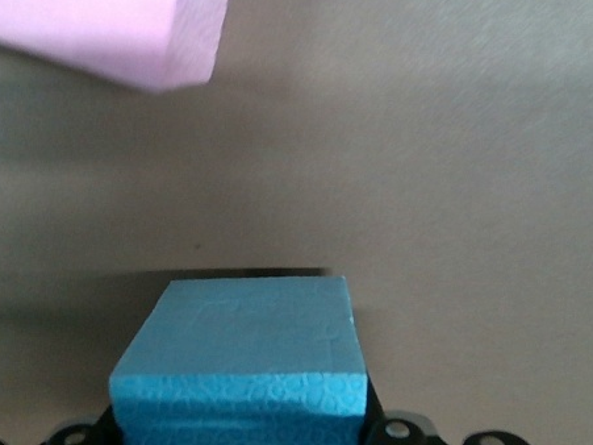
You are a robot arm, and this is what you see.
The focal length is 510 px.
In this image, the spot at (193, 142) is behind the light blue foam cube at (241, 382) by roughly 0.058 metres.
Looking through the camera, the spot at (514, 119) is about 0.166 metres away.
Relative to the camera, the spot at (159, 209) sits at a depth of 0.179 metres.
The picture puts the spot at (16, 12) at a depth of 0.148 metres.
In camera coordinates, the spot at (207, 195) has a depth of 0.177 metres.
